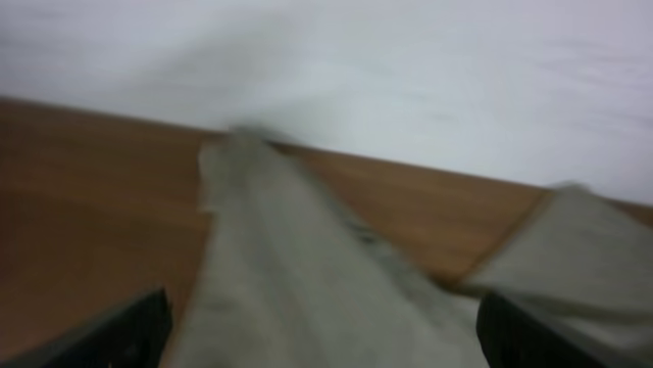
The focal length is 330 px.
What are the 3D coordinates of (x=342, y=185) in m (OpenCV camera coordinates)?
(0.025, 0.004, 0.448)

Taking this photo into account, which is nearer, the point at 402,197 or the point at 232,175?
the point at 402,197

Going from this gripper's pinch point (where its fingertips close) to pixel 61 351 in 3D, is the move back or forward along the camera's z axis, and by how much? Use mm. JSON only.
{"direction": "back", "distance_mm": 37}

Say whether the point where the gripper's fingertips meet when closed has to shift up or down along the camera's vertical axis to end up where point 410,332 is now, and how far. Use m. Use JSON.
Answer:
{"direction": "down", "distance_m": 0.125}

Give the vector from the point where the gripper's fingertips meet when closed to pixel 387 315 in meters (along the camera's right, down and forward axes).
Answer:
(0.070, 0.111, 0.269)

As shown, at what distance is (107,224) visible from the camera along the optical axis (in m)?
0.437

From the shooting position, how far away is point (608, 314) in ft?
1.154

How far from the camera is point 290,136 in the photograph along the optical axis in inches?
18.81

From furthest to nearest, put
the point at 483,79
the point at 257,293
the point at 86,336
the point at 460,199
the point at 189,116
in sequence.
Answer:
the point at 189,116, the point at 460,199, the point at 257,293, the point at 483,79, the point at 86,336

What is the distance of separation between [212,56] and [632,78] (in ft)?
1.358

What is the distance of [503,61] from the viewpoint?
0.305m

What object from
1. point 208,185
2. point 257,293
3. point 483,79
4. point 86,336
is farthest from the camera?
point 208,185

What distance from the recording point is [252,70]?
38.4 centimetres

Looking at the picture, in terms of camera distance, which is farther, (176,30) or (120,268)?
(120,268)

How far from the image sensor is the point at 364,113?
405mm

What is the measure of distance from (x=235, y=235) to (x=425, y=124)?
0.272m

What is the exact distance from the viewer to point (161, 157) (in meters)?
0.487

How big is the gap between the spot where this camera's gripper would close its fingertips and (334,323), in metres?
0.294

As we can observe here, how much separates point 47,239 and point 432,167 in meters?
0.522

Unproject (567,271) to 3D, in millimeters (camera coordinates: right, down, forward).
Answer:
(282, 102, 378)

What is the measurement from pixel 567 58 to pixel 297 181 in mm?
319

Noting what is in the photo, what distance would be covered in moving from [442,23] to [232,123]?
1.018 ft

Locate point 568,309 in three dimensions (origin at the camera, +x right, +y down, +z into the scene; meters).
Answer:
(0.267, 0.138, 0.357)

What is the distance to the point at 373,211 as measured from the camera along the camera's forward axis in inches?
16.82

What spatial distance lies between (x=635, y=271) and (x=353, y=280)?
321mm

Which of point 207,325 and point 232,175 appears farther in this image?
point 232,175

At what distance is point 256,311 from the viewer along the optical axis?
0.373 meters
